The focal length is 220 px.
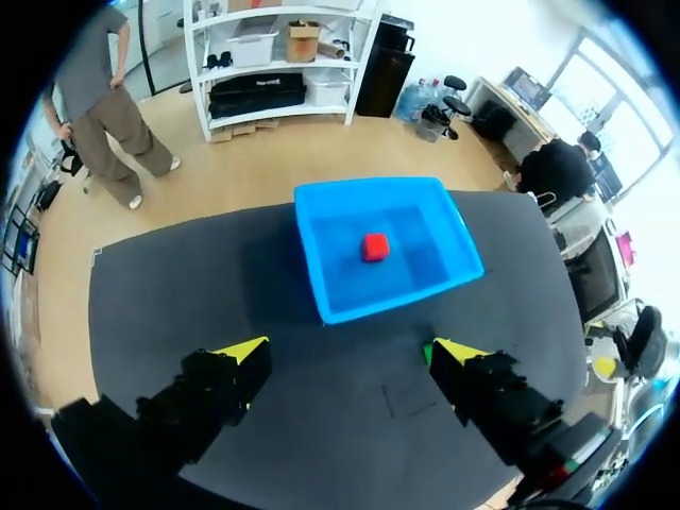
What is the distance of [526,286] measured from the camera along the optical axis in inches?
14.77

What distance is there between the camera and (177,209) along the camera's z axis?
1.015 metres

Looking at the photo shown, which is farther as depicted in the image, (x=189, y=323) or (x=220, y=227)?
(x=220, y=227)

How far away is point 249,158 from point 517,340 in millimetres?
1565

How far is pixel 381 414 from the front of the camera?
0.783ft

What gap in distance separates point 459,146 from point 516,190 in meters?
0.700

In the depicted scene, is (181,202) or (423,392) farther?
(181,202)

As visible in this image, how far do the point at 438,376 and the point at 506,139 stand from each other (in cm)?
308.1

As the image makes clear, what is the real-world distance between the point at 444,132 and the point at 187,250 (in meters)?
2.248

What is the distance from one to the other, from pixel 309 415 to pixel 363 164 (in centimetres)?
143.6

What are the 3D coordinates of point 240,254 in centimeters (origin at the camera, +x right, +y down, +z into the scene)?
(-15.3, -0.8, 28.6)

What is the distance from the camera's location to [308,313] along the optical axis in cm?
27.5

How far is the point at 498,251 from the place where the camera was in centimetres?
39.0

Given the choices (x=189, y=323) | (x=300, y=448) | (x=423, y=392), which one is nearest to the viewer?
(x=300, y=448)

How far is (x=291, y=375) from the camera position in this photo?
9.49 inches

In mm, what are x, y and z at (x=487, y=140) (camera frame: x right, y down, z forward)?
(1649, -1438, 2044)

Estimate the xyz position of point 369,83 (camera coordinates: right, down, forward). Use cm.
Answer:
(14.5, -135.6, 132.0)

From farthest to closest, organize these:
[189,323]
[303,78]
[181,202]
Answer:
[303,78], [181,202], [189,323]

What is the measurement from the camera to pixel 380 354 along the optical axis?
27.1 centimetres

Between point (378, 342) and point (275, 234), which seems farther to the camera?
point (275, 234)

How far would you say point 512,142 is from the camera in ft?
6.219

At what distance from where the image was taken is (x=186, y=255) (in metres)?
0.266

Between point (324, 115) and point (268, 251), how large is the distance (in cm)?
171.2
